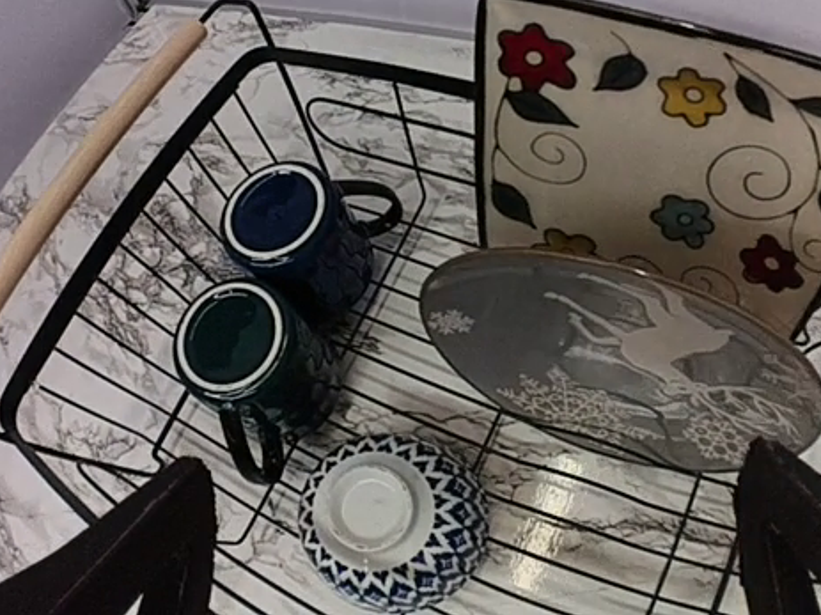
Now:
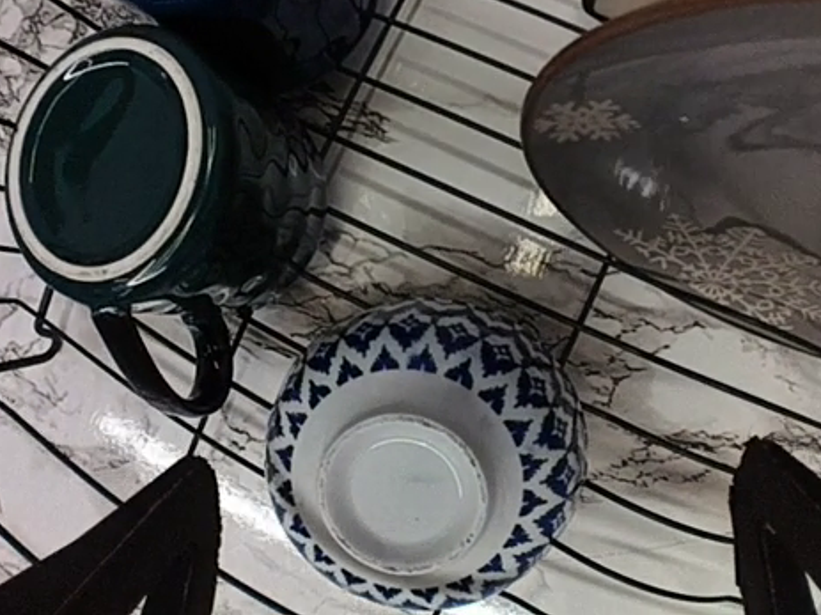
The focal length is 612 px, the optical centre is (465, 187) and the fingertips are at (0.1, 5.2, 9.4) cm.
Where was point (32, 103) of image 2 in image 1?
[194, 307]
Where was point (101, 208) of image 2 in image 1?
[229, 359]
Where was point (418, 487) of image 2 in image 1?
[378, 506]
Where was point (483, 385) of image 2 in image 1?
[415, 459]
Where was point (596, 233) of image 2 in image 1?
[489, 393]
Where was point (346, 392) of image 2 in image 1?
[345, 462]
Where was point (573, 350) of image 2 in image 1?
[485, 465]
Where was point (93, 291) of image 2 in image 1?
[222, 396]
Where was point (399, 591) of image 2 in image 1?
[366, 573]
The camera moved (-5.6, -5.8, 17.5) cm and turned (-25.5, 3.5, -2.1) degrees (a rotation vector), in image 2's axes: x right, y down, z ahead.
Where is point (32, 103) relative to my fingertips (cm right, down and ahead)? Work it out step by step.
Match in image 1: (194, 307)
Lens distortion: too large to triangulate
Estimated depth ≈ 14.7 cm
Right of the camera ≈ -12.7 cm
Down from the camera ≈ -2.4 cm
Offset = (right, down, depth) − fingertips = (-12.7, -2.4, 14.7) − (0.1, 5.2, 9.4) = (-12.8, -7.6, 5.3) cm
Would closing now pinch that exact spot? no
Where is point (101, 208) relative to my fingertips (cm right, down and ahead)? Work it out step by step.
Match in image 1: (229, 359)
Lens distortion: too large to triangulate
Estimated depth ≈ 14.4 cm
Right of the camera ≈ -9.7 cm
Down from the camera ≈ 0.6 cm
Offset = (right, down, depth) − fingertips = (-9.7, 0.6, 14.4) − (0.1, 5.2, 9.4) = (-9.8, -4.6, 5.0) cm
Would closing now pinch that exact spot? no
